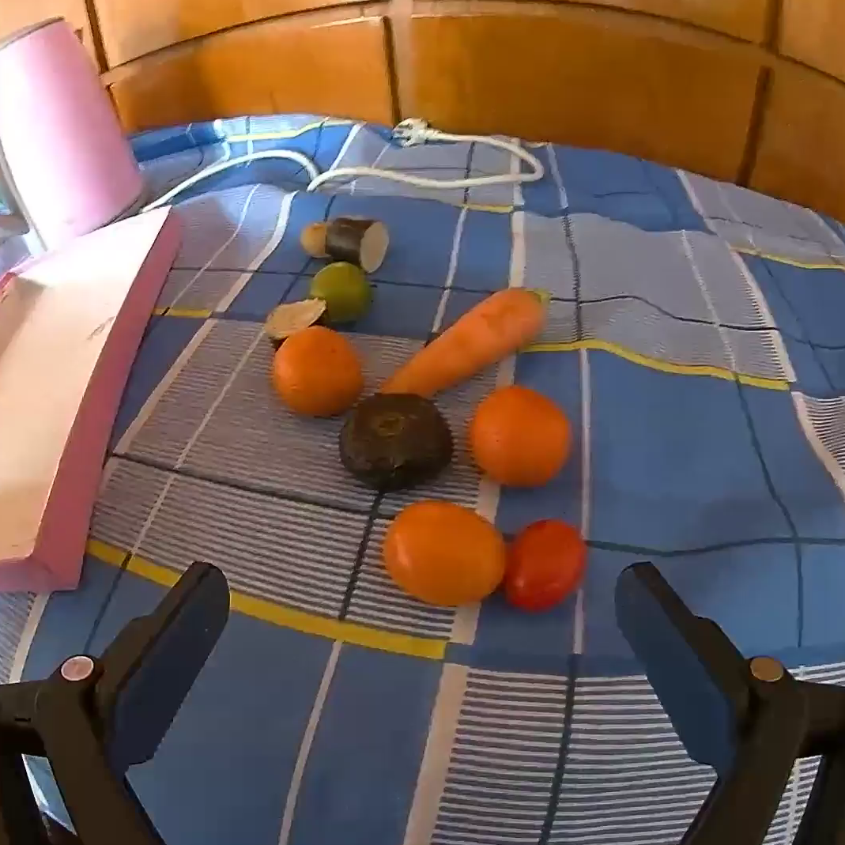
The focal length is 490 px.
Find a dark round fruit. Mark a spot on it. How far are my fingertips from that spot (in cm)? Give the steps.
Where the fingertips would meet: at (425, 556), depth ≈ 12.9 cm
Dark round fruit: at (394, 439), depth ≈ 18.0 cm
Forward = object depth − fingertip depth = 18.0 − 12.9 = 5.1 cm
Right of the fingertips ≈ -1.1 cm
Down from the fingertips ≈ -3.0 cm
Straight-line distance = √(forward² + right² + down²) = √(5.1² + (-1.1)² + (-3.0)²) = 6.0 cm
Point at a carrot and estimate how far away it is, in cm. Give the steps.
Pixel: (504, 322)
Edges: (450, 326), (478, 371)
Apparent size = √((478 − 450)² + (371 − 326)²) = 53 px
Physical size ≈ 2.4 cm
Distance = focal length × physical size / apparent size = 490 × 2.4 / 53 = 22.2 cm
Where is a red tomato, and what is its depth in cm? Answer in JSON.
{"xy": [548, 553], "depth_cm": 14.7}
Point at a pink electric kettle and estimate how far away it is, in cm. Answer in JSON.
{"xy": [61, 160], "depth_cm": 29.5}
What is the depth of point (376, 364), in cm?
23.8
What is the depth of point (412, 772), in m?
0.12
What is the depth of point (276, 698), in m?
0.14
